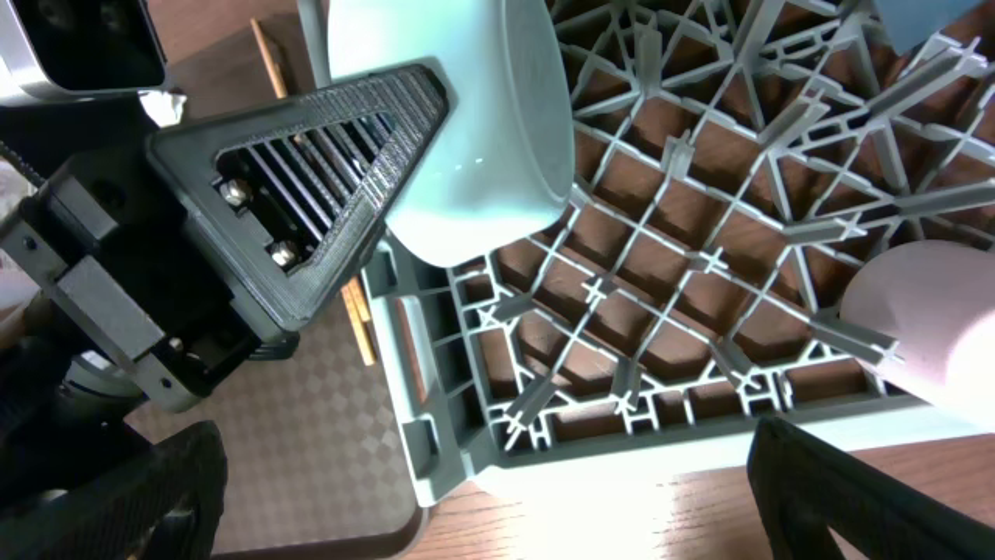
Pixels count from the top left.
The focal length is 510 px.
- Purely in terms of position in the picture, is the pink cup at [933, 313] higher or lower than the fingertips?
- Higher.
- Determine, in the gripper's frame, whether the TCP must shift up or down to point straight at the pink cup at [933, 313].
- Down.
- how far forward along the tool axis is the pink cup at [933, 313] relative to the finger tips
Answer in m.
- 0.102 m.
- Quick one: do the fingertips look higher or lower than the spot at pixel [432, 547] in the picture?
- Higher.
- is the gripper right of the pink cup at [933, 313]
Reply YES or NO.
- NO.
